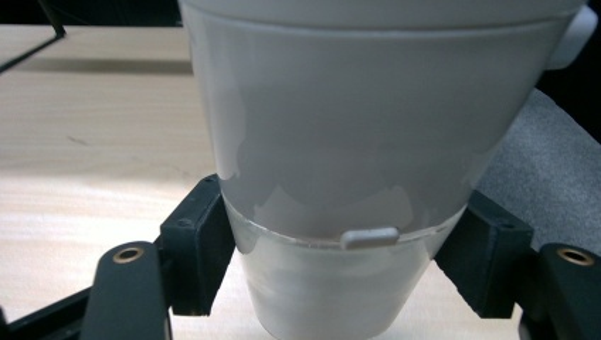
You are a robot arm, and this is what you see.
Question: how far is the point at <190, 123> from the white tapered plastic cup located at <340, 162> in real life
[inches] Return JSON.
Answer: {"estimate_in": 10.8}

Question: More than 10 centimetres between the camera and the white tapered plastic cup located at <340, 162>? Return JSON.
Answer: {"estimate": false}

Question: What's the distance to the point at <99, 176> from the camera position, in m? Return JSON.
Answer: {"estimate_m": 0.247}

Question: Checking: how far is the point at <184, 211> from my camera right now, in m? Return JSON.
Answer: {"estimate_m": 0.077}

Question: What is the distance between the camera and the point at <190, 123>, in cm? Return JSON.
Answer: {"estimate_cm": 29.8}

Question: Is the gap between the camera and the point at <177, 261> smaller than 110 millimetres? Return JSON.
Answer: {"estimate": true}

